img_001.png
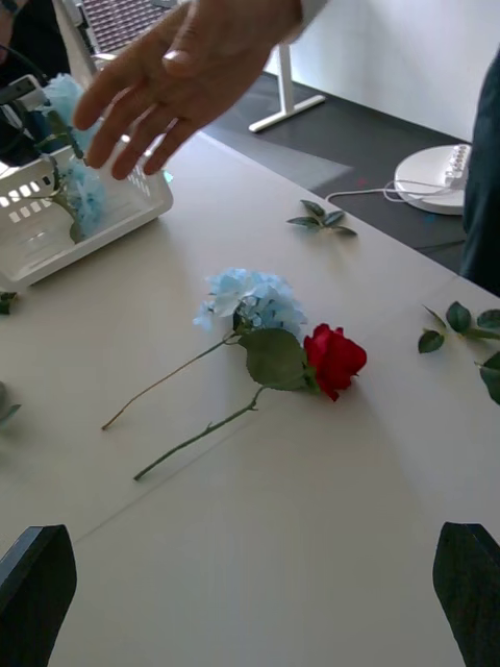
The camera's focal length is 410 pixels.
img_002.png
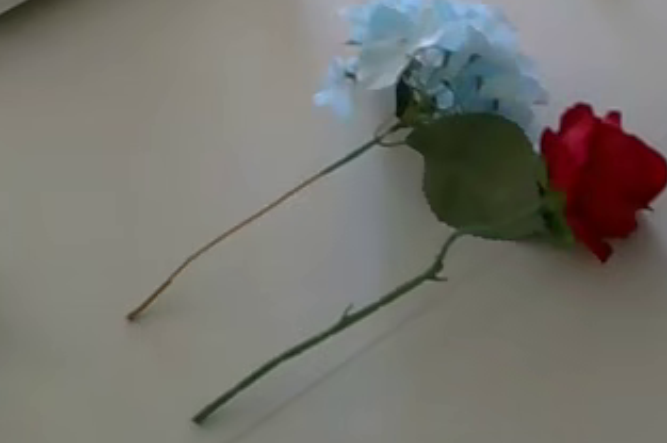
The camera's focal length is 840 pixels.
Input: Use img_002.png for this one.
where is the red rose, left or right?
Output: Right
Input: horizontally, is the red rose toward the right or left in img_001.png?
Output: Right
